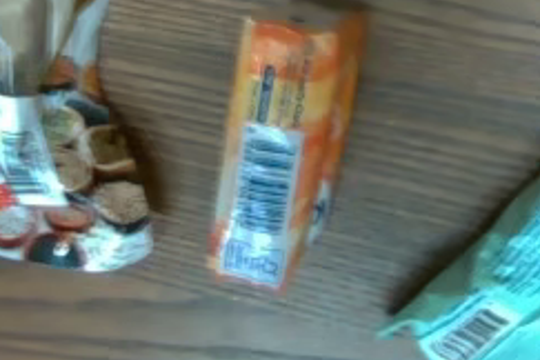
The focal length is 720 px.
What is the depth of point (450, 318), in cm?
22.3
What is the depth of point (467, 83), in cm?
22.0
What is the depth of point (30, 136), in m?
0.229
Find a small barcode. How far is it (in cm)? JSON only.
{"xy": [470, 336], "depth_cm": 22.3}
